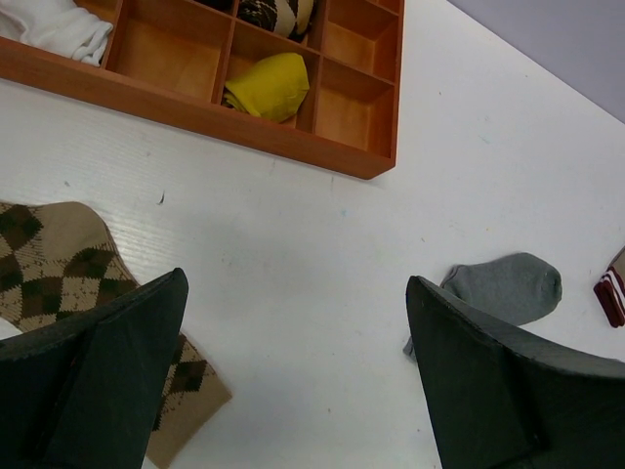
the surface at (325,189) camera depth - 0.389 m.
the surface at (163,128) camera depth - 0.330 m.
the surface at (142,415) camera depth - 0.111 m.
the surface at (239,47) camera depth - 0.348 m.
